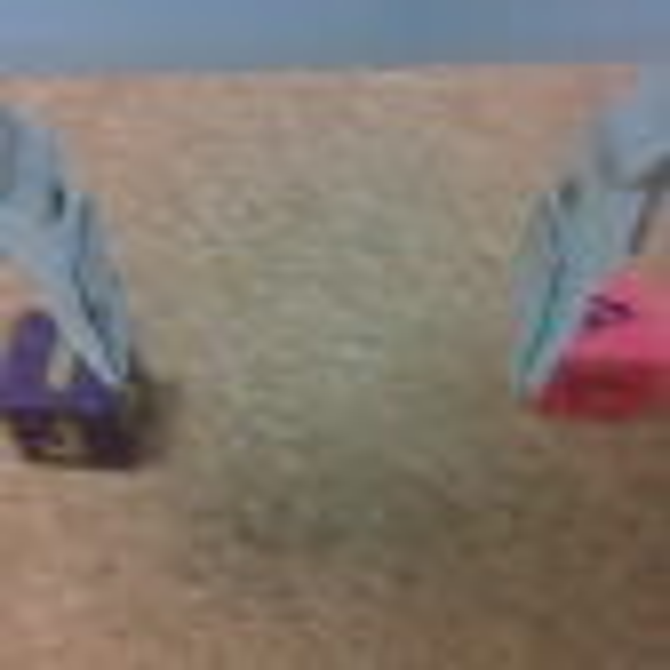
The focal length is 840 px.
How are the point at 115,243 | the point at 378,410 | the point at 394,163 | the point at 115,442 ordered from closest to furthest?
the point at 115,442, the point at 378,410, the point at 115,243, the point at 394,163

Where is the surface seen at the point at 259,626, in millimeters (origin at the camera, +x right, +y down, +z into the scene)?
(-24, 84, 242)

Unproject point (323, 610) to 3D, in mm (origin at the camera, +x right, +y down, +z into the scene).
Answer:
(-6, 80, 246)

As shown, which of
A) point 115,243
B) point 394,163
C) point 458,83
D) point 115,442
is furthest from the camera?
point 458,83

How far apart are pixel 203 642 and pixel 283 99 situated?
0.24m

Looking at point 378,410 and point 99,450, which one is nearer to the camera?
point 99,450

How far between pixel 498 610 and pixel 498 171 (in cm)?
19.0

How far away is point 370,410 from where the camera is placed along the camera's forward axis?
287 mm

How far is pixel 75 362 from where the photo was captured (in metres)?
0.25

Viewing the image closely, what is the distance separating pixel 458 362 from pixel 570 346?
0.05m

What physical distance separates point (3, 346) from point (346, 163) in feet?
0.52

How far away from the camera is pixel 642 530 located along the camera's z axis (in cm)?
26.5

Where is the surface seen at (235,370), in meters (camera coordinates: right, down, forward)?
(-0.038, 0.012, 0.294)

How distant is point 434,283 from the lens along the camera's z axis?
1.055 feet

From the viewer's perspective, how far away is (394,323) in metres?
0.31

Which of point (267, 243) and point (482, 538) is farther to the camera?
point (267, 243)

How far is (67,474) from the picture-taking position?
269 mm

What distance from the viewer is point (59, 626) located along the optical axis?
0.24 metres

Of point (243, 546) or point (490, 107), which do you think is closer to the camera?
point (243, 546)

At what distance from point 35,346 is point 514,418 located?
0.16 metres

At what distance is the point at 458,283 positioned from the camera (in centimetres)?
32.2

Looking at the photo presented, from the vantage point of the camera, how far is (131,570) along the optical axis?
0.25 m
